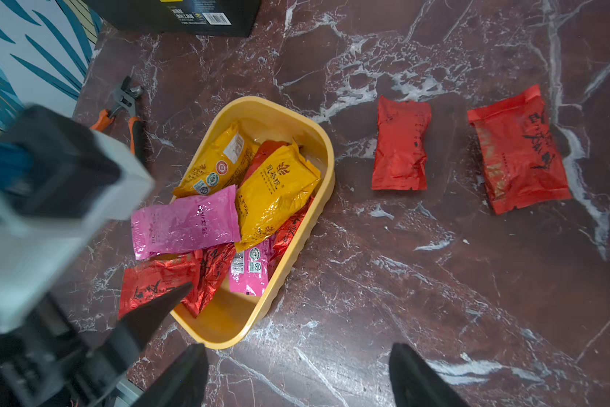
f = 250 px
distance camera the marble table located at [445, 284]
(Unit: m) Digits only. 0.245
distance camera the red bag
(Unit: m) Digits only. 0.250
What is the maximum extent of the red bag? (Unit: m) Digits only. 0.092
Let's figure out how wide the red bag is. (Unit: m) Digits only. 0.044
